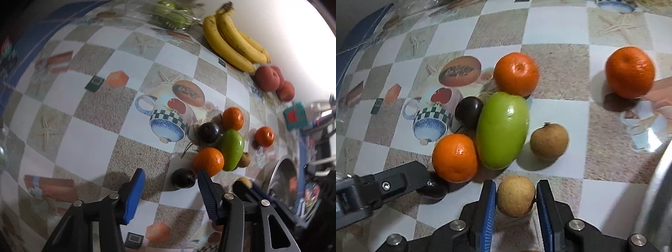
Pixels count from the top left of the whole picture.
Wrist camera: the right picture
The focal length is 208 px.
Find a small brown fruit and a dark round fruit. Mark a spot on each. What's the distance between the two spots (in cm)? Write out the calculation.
Small brown fruit: pixel (516, 197), depth ≈ 11.0 cm
Dark round fruit: pixel (469, 112), depth ≈ 16.4 cm
Difference across the image ≈ 6.4 cm
Depth difference = 16.4 − 11.0 = 5.4 cm
Distance = √(difference across the image² + depth difference²) = √(6.4² + 5.4²) = 8.4 cm
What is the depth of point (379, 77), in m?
0.265
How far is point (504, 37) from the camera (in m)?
0.209
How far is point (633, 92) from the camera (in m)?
0.130
